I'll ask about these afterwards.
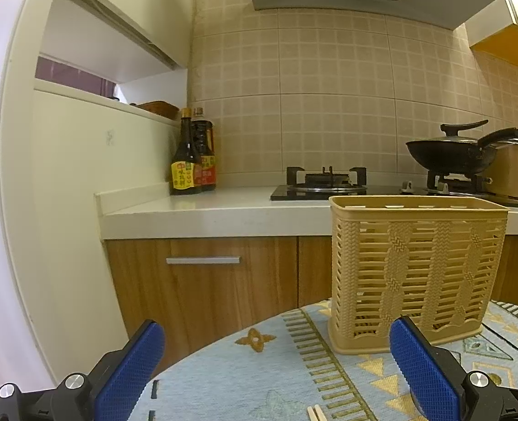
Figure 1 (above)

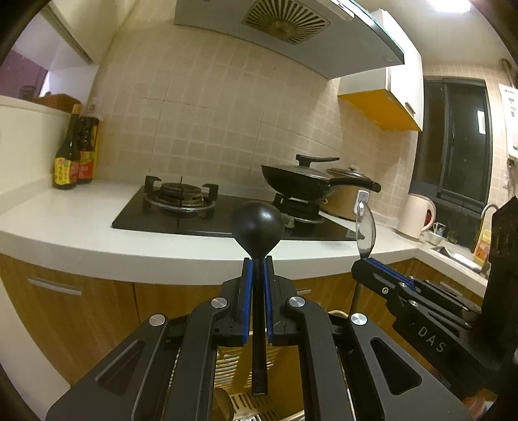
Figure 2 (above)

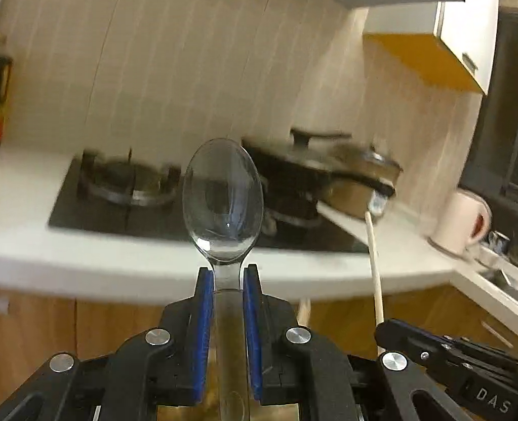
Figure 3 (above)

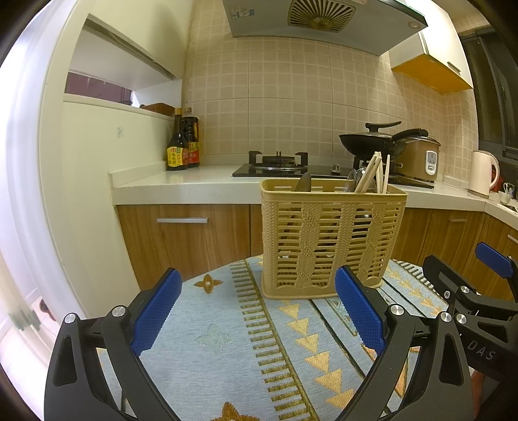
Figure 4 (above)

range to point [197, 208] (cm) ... 48
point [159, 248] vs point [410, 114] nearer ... point [159, 248]
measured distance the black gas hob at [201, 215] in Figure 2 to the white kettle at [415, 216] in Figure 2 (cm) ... 104
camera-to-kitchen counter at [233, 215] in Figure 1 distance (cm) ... 49
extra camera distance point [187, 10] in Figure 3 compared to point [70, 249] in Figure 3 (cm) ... 41
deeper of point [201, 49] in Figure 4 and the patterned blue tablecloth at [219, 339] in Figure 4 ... point [201, 49] in Figure 4
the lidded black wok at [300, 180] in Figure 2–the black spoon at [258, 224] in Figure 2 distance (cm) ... 52
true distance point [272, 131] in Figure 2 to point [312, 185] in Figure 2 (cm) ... 43
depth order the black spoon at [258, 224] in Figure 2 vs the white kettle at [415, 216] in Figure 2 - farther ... white kettle
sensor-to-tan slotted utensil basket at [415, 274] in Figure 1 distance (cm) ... 22
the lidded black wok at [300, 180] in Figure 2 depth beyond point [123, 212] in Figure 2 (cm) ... 26
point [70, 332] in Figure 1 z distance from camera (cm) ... 39
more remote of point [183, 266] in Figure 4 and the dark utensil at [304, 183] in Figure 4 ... point [183, 266] in Figure 4
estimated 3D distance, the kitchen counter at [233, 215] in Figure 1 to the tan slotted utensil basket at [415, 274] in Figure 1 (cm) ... 33
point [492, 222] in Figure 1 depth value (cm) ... 20
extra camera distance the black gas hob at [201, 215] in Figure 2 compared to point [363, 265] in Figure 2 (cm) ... 35
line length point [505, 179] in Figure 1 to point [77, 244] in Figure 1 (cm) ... 133
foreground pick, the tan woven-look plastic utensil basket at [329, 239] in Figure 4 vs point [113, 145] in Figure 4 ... tan woven-look plastic utensil basket at [329, 239] in Figure 4
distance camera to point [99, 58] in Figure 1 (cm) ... 75
